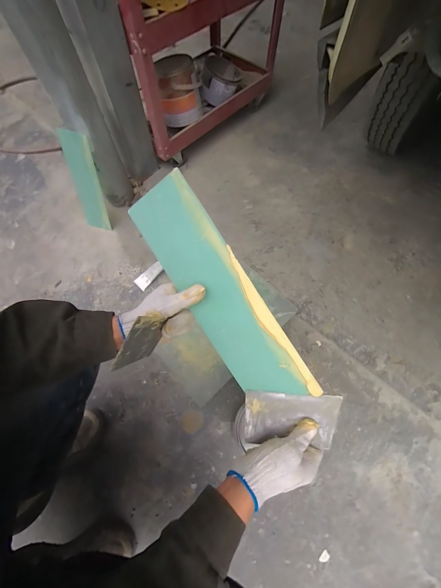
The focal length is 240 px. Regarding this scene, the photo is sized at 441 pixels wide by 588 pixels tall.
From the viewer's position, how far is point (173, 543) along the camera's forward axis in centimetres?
27.4

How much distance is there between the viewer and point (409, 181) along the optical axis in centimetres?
100.3

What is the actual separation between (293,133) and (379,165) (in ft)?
1.284

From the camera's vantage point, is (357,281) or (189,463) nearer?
(189,463)

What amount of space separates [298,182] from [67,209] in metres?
0.918

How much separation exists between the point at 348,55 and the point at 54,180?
1.099m

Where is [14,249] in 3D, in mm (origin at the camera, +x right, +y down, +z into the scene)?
(-750, -164, 890)

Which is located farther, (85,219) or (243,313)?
(85,219)

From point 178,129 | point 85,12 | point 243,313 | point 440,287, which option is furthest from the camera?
point 178,129

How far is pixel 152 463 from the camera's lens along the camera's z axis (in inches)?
25.22

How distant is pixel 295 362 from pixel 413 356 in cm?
59.8

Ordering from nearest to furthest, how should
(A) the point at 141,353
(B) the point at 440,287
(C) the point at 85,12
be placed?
(A) the point at 141,353
(C) the point at 85,12
(B) the point at 440,287

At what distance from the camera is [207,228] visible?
1.178ft

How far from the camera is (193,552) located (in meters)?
0.266

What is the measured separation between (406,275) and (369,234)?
191 mm

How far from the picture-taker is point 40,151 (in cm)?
105.7

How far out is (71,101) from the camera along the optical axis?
24.10 inches

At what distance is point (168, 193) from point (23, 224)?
896mm

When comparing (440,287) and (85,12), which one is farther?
(440,287)

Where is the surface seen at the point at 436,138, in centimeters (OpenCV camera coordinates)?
(79.2, -57.1, 89.6)

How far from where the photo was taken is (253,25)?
4.822ft

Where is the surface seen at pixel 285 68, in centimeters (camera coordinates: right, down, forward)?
(32.3, -112.4, 121.4)

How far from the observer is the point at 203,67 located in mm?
952
